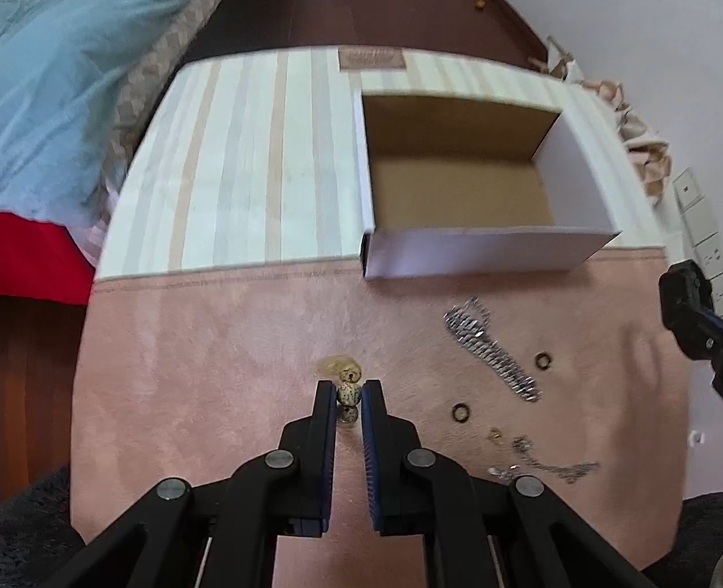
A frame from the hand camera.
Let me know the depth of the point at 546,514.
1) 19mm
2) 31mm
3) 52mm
3) 52mm
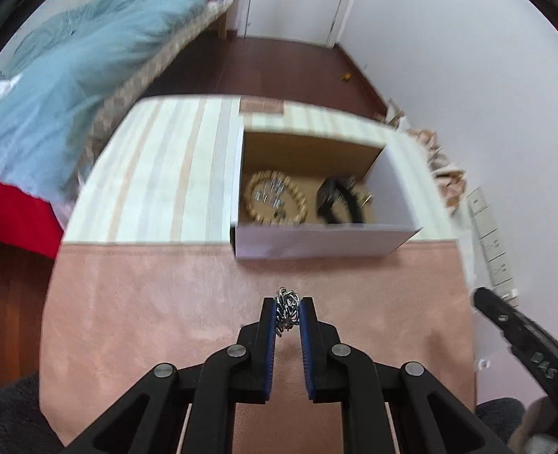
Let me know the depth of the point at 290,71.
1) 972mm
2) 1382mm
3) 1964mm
2) 1382mm
